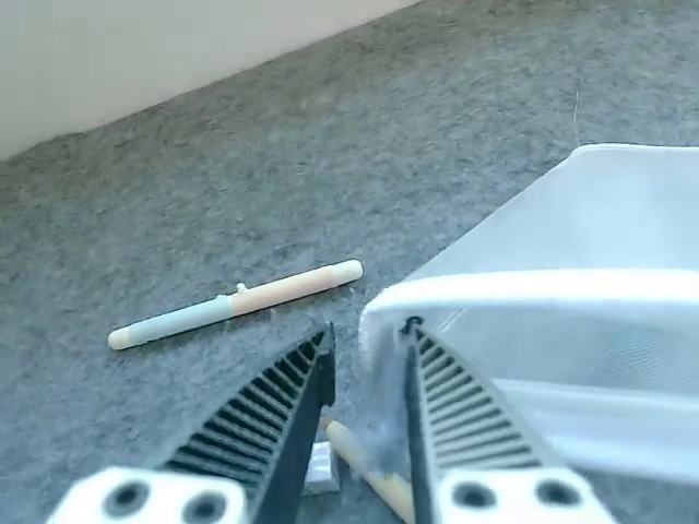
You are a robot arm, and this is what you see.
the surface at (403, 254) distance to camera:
0.271 metres
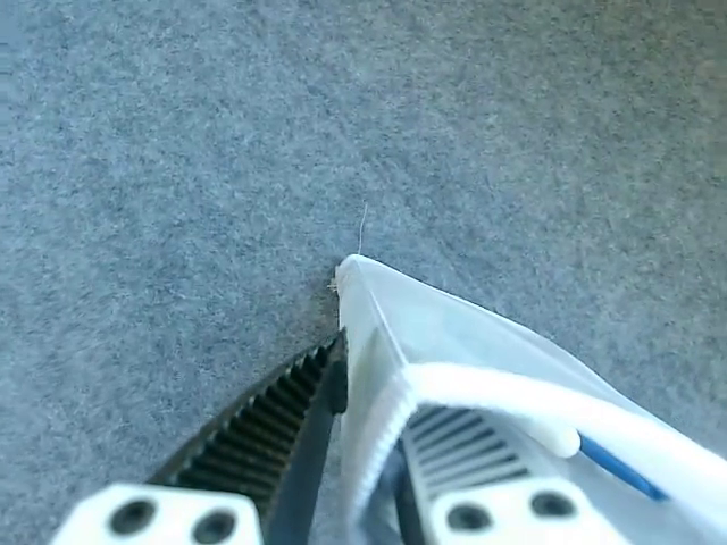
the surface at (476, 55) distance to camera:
0.341 metres
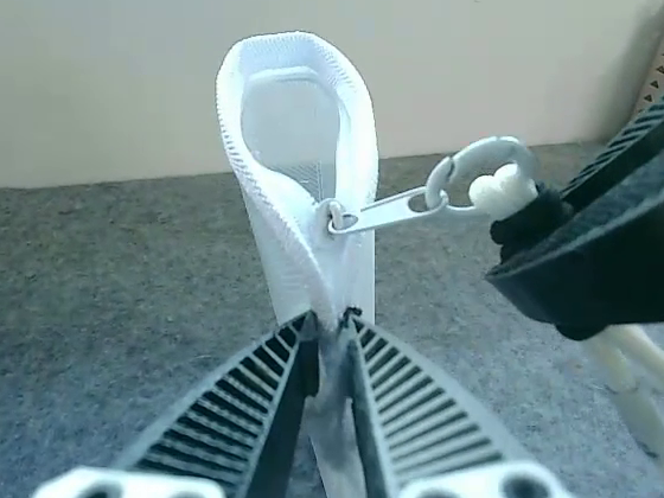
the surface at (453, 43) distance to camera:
0.487 metres
